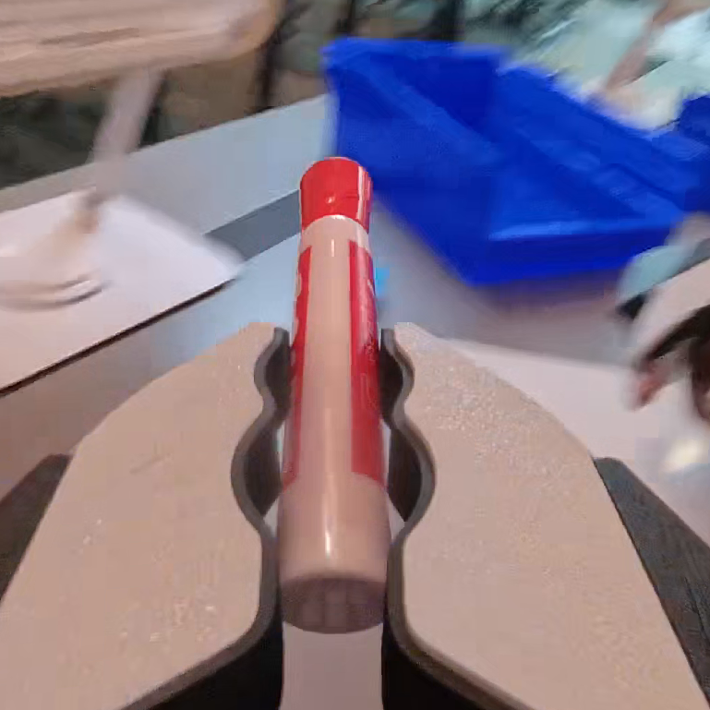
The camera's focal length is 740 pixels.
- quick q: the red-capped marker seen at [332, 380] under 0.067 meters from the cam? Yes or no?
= No
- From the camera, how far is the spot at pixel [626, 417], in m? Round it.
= 0.48
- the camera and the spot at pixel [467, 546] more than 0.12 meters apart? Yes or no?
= No
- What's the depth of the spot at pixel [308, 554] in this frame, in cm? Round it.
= 10
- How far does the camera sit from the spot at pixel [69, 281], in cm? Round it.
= 47
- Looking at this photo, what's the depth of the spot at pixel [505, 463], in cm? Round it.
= 9
